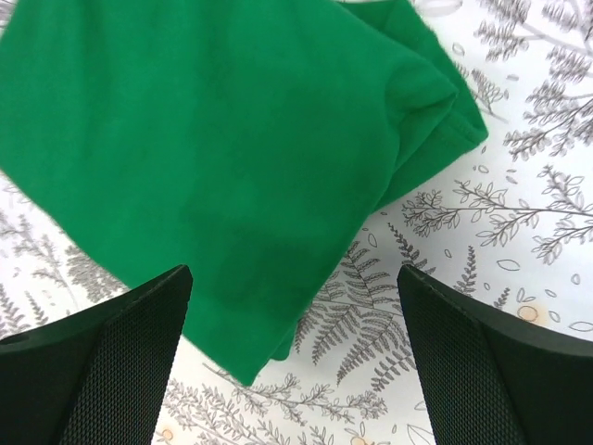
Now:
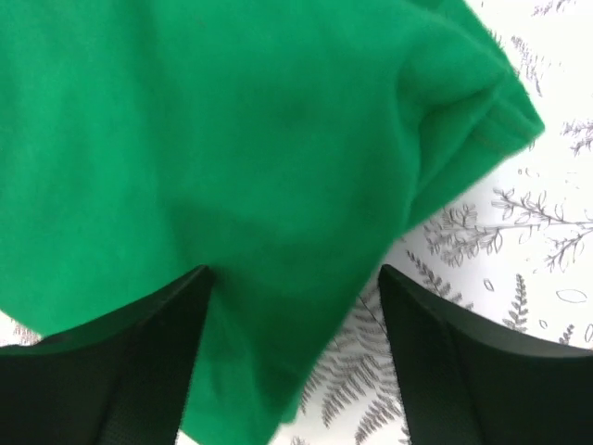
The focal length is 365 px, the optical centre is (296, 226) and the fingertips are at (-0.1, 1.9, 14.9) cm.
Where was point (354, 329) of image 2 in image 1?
[343, 283]
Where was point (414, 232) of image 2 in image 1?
[395, 208]
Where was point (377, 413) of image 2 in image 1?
[356, 355]
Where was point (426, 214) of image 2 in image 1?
[403, 193]
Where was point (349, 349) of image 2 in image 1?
[338, 299]
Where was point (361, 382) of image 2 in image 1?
[346, 328]
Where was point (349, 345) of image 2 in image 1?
[339, 296]
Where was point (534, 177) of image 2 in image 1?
[484, 172]
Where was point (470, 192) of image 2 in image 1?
[437, 180]
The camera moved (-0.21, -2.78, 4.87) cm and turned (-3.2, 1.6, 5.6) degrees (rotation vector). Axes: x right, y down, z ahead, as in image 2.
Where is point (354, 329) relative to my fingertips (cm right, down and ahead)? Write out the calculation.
In image 1: (343, 283)
Lens distortion: small
With the camera's turn undone = (343, 283) rotated by (3.2, -1.6, -5.6) degrees = (337, 258)
Disparity in y = 258 − 329 = -71 px
Pixels from centre = 258 − 226 = 32 px
Depth = (focal length × move down − pixels from centre × move ahead) ÷ disparity = (365 × (-2.78) − 32 × 4.87) ÷ (-71) = (-1014.7 − 155.84) ÷ (-71) = -1170.54 ÷ (-71) = 16.5 cm
Right of the camera = (x − centre x) × depth ÷ focal length = (354 − 296) × 16.5 ÷ 365 = 2.6 cm
Down from the camera = (y − centre y) × depth ÷ focal length = (329 − 226) × 16.5 ÷ 365 = 4.7 cm
Offset = (right, down, depth) − fingertips = (2.6, 4.7, 16.5) − (-0.1, 1.9, 14.9) = (2.7, 2.8, 1.6) cm
Would the fingertips close on that exact spot? no
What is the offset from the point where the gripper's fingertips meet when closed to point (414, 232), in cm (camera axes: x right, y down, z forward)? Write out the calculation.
In image 1: (395, 208)
Lens distortion: small
With the camera's turn undone = (395, 208) rotated by (3.2, -1.6, -5.6) degrees = (381, 179)
Disparity in y = 179 − 232 = -53 px
Pixels from centre = 179 − 226 = -47 px
Depth = (focal length × move down − pixels from centre × move ahead) ÷ disparity = (365 × (-2.78) − (-47) × 4.87) ÷ (-53) = (-1014.7 − (-228.89)) ÷ (-53) = -785.81 ÷ (-53) = 14.8 cm
Right of the camera = (x − centre x) × depth ÷ focal length = (414 − 296) × 14.8 ÷ 365 = 4.8 cm
Down from the camera = (y − centre y) × depth ÷ focal length = (232 − 226) × 14.8 ÷ 365 = 0.2 cm
Offset = (right, down, depth) − fingertips = (4.8, 0.2, 14.8) − (-0.1, 1.9, 14.9) = (4.9, -1.7, -0.1) cm
Would the fingertips close on that exact spot? maybe
